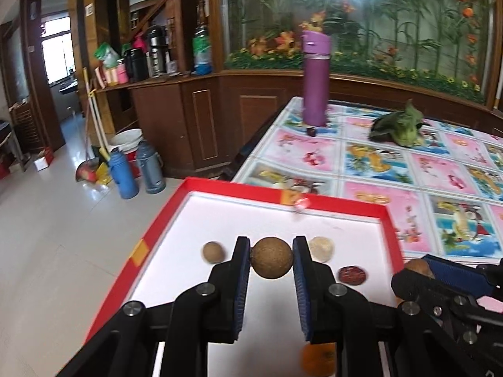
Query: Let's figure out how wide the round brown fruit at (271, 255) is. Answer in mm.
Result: 20
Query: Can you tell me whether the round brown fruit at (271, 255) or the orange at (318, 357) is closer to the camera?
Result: round brown fruit
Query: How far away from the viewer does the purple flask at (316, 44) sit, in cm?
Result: 44.1
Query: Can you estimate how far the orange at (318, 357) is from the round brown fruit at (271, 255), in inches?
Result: 3.9
